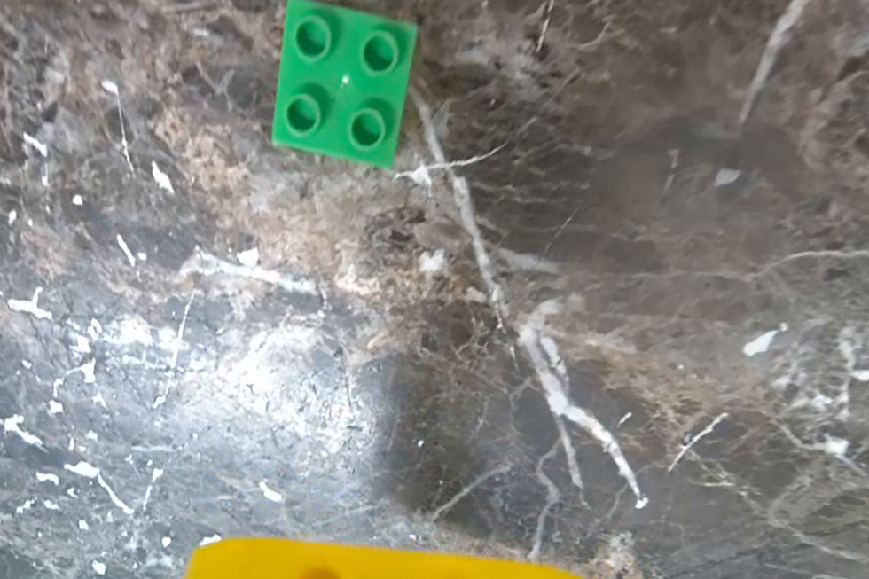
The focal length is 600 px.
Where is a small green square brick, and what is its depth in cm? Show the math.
Location: (344, 81)
Edges: (279, 71), (407, 96)
Size in pixels = sqrt((407 - 279)^2 + (96 - 71)^2) = 130 px
True size: about 3.2 cm
Depth = focal length * true size / size in pixels = 600 * 3.2 / 130 = 14.8 cm
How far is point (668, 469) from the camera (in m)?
0.217
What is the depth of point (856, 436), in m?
0.209
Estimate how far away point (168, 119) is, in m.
0.188
